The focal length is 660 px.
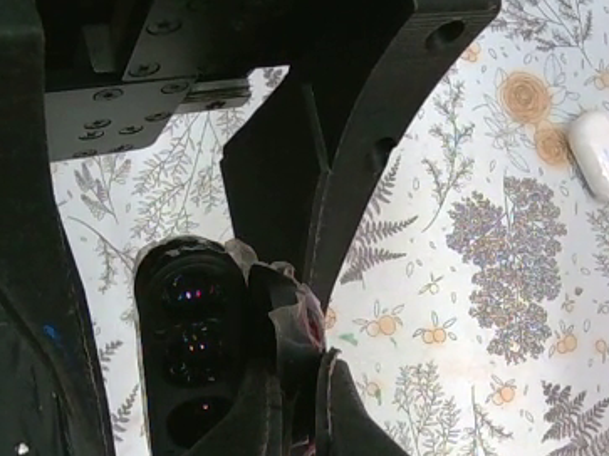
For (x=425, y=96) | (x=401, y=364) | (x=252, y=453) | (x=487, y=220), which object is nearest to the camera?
(x=252, y=453)

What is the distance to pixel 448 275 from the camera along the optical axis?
44.6 centimetres

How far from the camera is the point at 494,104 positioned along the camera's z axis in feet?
1.581

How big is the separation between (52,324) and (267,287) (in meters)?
0.044

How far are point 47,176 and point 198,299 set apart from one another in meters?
0.044

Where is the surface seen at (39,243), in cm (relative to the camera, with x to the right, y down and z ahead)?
(-4.9, 0.3, 12.2)

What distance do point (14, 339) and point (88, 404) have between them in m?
0.278

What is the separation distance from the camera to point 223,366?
5.86 inches

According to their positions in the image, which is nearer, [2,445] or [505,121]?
[2,445]

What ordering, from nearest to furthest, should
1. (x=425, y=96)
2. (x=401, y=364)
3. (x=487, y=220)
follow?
(x=425, y=96) < (x=401, y=364) < (x=487, y=220)

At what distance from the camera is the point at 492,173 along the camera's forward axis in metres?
0.469

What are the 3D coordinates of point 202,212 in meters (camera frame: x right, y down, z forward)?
(-0.066, -0.010, 0.427)

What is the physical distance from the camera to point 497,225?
18.13 inches

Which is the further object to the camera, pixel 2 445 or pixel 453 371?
pixel 453 371

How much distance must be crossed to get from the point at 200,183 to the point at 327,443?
1.150 feet

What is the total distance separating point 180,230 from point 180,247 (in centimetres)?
28.4

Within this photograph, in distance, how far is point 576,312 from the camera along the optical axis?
45.6 centimetres

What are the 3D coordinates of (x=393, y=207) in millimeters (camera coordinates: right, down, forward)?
(60, -14, 451)

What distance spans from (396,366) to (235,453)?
34.9 cm

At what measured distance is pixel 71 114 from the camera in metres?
0.149

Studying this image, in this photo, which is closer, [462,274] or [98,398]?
[98,398]

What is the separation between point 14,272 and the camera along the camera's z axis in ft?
0.401

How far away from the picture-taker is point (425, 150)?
46.4 cm
